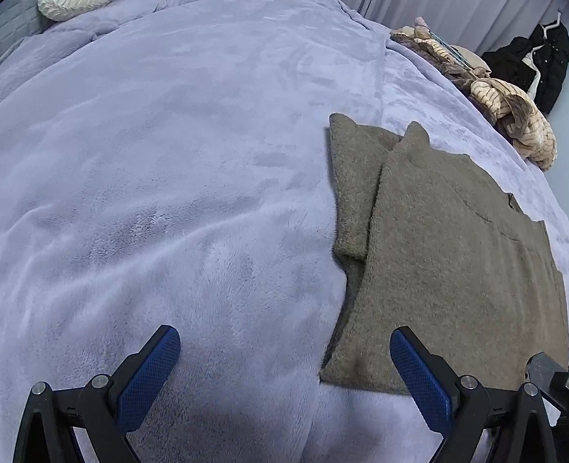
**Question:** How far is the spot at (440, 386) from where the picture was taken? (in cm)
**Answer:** 5.9 cm

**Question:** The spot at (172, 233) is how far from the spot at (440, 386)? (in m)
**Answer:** 0.156 m

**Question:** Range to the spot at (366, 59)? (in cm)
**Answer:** 41.4 cm

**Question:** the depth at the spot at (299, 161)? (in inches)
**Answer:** 8.4 in

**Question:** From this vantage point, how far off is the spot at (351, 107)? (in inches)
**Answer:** 11.1 in

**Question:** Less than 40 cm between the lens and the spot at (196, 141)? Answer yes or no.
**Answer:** yes

